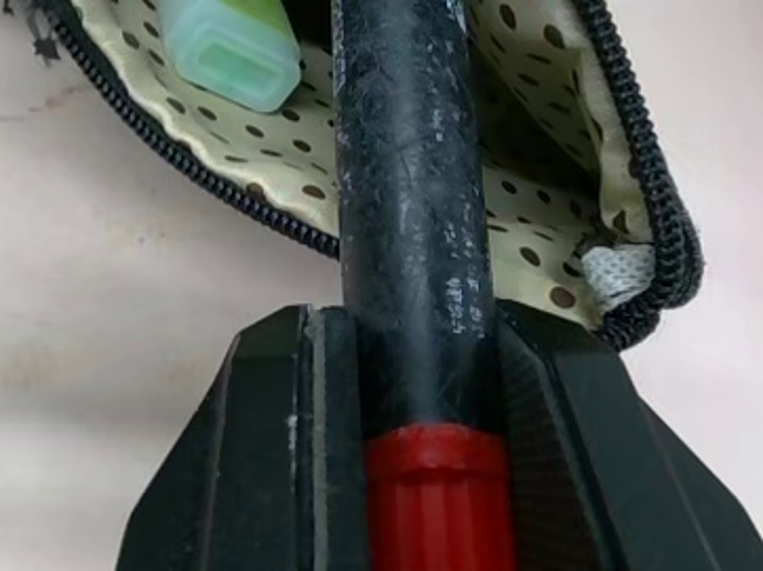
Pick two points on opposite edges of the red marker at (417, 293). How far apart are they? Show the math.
Actual span ≈ 1.7 cm
Endpoints: (344, 298), (492, 289)
Span in pixels = √((492 − 344)² + (298 − 289)²) = 148 px
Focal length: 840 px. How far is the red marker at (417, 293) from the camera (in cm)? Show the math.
Distance = focal length × actual span ÷ span in pixels = 840 × 1.7 ÷ 148 = 9.6 cm
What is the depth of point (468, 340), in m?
0.090
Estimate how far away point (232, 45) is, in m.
0.135
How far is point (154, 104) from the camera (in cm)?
13.2
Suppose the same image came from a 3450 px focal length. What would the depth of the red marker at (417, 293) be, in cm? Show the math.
Distance = focal length × actual span ÷ span in pixels = 3450 × 1.7 ÷ 148 = 39.6 cm
